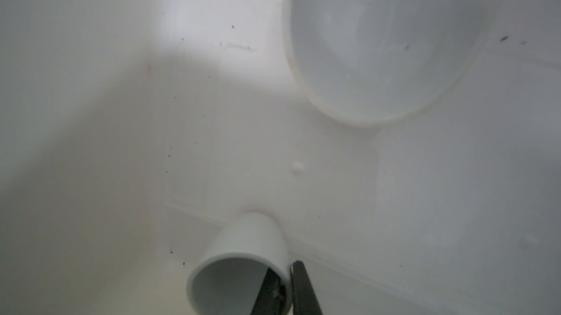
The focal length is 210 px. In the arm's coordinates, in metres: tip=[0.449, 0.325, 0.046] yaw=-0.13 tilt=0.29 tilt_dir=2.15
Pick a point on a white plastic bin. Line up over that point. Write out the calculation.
White plastic bin: at (449, 201)
Where the gripper would land: (294, 233)
Gap right in the picture ~ 0.075 m
Gap up in the picture ~ 0.027 m
Picture right, in the arm's axes = (cos(yaw), sin(yaw)) = (cos(-0.13), sin(-0.13)) = (0.992, -0.130)
Picture up, in the arm's axes = (-sin(yaw), cos(yaw)) = (0.130, 0.992)
Move = gap right * picture right + gap up * picture up = 0.075 * (0.992, -0.130) + 0.027 * (0.130, 0.992) = (0.078, 0.017) m
New position = tip + move = (0.449, 0.325) + (0.078, 0.017) = (0.527, 0.342) m
Distance to move = sqrt(0.078**2 + 0.017**2) = 0.080 m
Lined up before moving (within 0.02 m)? 0.080 >= 0.02, so no
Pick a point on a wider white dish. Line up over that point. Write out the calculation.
Wider white dish: at (384, 48)
Where the gripper would land: (294, 233)
Gap right in the picture ~ 0.038 m
Gap up in the picture ~ 0.092 m
Picture right, in the arm's axes = (cos(yaw), sin(yaw)) = (cos(-0.13), sin(-0.13)) = (0.992, -0.130)
Picture up, in the arm's axes = (-sin(yaw), cos(yaw)) = (0.130, 0.992)
Move = gap right * picture right + gap up * picture up = 0.038 * (0.992, -0.130) + 0.092 * (0.130, 0.992) = (0.050, 0.086) m
New position = tip + move = (0.449, 0.325) + (0.050, 0.086) = (0.499, 0.411) m
Distance to move = sqrt(0.050**2 + 0.086**2) = 0.099 m
Lined up before moving (within 0.02 m)? 0.099 >= 0.02, so no
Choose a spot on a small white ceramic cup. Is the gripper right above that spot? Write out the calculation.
Small white ceramic cup: at (243, 243)
Where the gripper would land: (294, 233)
Gap right in the picture ~ -0.018 m
Gap up in the picture ~ 0.015 m, ignoring height (the point only appears below the landing spot because of the viewpoint)
Picture right, in the arm's axes = (cos(yaw), sin(yaw)) = (cos(-0.13), sin(-0.13)) = (0.992, -0.130)
Picture up, in the arm's axes = (-sin(yaw), cos(yaw)) = (0.130, 0.992)
Move = gap right * picture right + gap up * picture up = -0.018 * (0.992, -0.130) + 0.015 * (0.130, 0.992) = (-0.016, 0.017) m
New position = tip + move = (0.449, 0.325) + (-0.016, 0.017) = (0.433, 0.342) m
Distance to move = sqrt((-0.016)**2 + 0.017**2) = 0.023 m
Lined up (within 0.02 m)? 0.023 >= 0.02, so no
